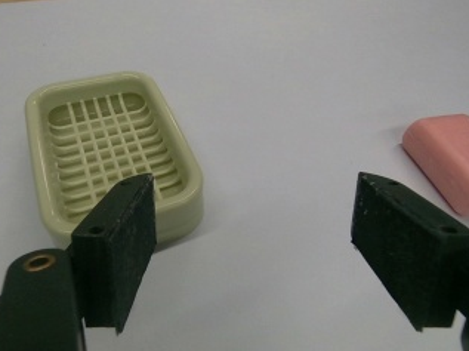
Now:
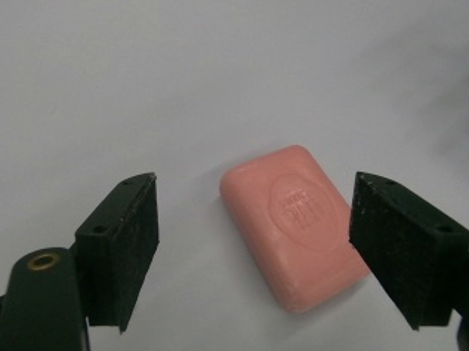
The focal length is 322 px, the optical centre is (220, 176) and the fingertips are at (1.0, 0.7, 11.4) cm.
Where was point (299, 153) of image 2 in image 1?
[466, 118]
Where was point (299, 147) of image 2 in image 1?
[465, 115]
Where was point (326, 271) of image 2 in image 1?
out of view
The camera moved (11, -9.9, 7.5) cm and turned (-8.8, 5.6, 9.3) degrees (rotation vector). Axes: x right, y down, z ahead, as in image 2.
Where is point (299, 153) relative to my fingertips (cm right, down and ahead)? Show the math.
Same point in image 1: (466, 118)
Lens distortion: small
Corrected for the turn = (466, 118) rotated by (8.8, -5.6, -9.3) degrees = (414, 34)
Parallax in y = 34 - 153 = -119 px
Pixels from centre = 34 - 176 = -142 px
Depth = (focal length · move down - pixels from centre · move ahead) / parallax = (322 · (-9.9) - (-142) · 7.5) / (-119) = (-3187.8 - (-1065)) / (-119) = -2122.8 / (-119) = 17.8 cm
Right of the camera = (x - centre x) · depth / focal length = (299 - 220) · 17.8 / 322 = 4.4 cm
Down from the camera = (y - centre y) · depth / focal length = (153 - 176) · 17.8 / 322 = -1.3 cm
Offset = (right, down, depth) - fingertips = (4.4, -1.3, 17.8) - (1.0, 0.7, 11.4) = (3.4, -2.0, 6.4) cm
If I closed now, would that point be between the fingertips? no
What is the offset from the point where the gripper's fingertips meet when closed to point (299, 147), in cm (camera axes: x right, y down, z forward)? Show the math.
Same point in image 1: (465, 115)
Lens distortion: small
Corrected for the turn = (465, 115) rotated by (8.8, -5.6, -9.3) degrees = (413, 31)
Parallax in y = 31 - 147 = -116 px
Pixels from centre = 31 - 176 = -145 px
Depth = (focal length · move down - pixels from centre · move ahead) / parallax = (322 · (-9.9) - (-145) · 7.5) / (-116) = (-3187.8 - (-1087.5)) / (-116) = -2100.3 / (-116) = 18.1 cm
Right of the camera = (x - centre x) · depth / focal length = (299 - 220) · 18.1 / 322 = 4.4 cm
Down from the camera = (y - centre y) · depth / focal length = (147 - 176) · 18.1 / 322 = -1.6 cm
Offset = (right, down, depth) - fingertips = (4.4, -1.6, 18.1) - (1.0, 0.7, 11.4) = (3.4, -2.3, 6.7) cm
If I closed now, would that point be between the fingertips? no
